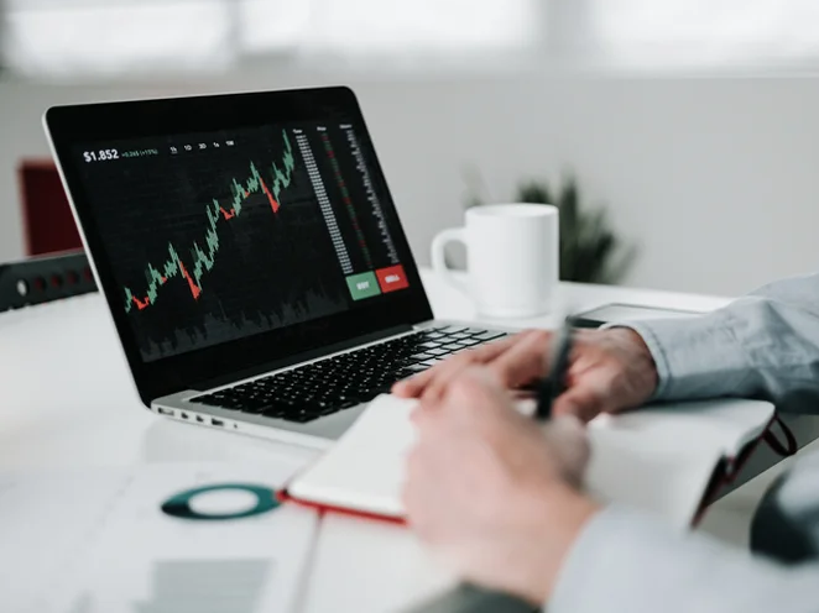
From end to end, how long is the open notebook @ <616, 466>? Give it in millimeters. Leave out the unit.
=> 254
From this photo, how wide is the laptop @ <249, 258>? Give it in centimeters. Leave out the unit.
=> 29.5
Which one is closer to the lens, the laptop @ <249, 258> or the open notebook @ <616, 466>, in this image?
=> open notebook
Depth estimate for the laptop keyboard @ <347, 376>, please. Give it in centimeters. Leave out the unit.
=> 107.1
